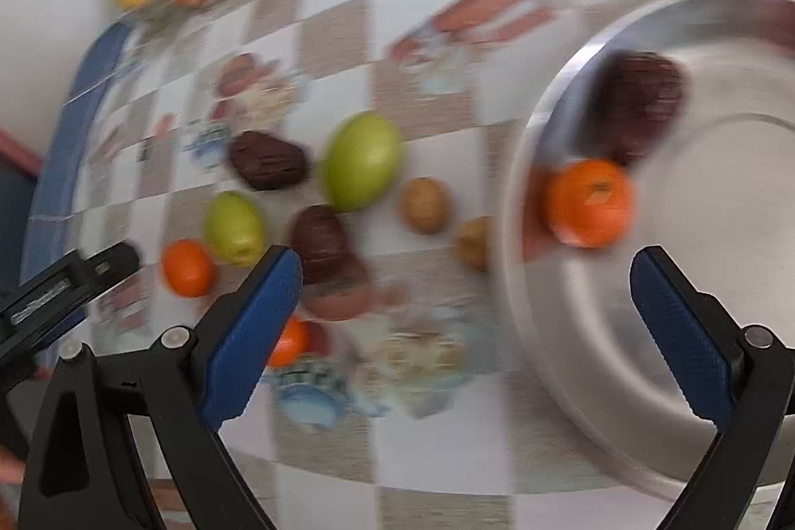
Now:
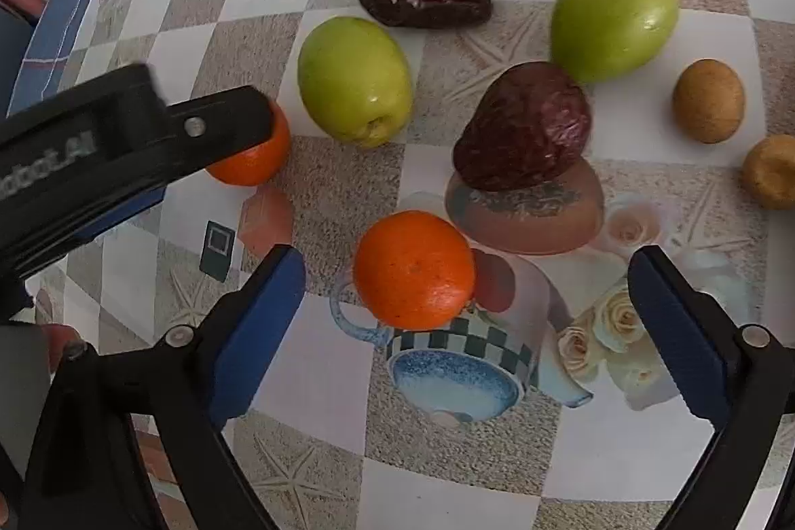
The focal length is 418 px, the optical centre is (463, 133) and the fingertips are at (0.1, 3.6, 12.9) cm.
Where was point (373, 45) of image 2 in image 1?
[234, 208]
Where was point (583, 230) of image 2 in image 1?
[363, 302]
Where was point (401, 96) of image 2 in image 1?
[255, 235]
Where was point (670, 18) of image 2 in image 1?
[393, 154]
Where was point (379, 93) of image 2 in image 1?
[239, 237]
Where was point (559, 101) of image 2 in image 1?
[319, 228]
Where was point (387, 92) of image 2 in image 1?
[244, 235]
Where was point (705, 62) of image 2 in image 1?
[411, 182]
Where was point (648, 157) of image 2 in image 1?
[399, 249]
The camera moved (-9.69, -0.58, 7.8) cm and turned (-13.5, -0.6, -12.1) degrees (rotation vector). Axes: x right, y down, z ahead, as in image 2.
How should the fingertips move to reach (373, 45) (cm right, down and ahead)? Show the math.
Same point in image 1: (234, 208)
Lens distortion: too large to triangulate
Depth ≈ 12.7 cm
Right of the camera = (x - centre x) · depth / focal length = (373 - 463) · 12.7 / 418 = -2.7 cm
Down from the camera = (y - centre y) · depth / focal length = (45 - 133) · 12.7 / 418 = -2.7 cm
Offset = (right, down, depth) - fingertips = (-2.7, -2.7, 12.7) - (0.1, 3.6, 12.9) = (-2.8, -6.3, -0.2) cm
Is that point where the fingertips would close? no
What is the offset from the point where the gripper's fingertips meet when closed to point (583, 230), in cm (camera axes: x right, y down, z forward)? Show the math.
Same point in image 1: (363, 302)
Lens distortion: too large to triangulate
Depth ≈ 12.6 cm
Right of the camera ≈ 3.8 cm
Down from the camera ≈ 3.1 cm
Offset = (right, down, depth) - fingertips = (3.8, 3.1, 12.6) - (0.1, 3.6, 12.9) = (3.7, -0.5, -0.3) cm
Is that point where the fingertips would close? maybe
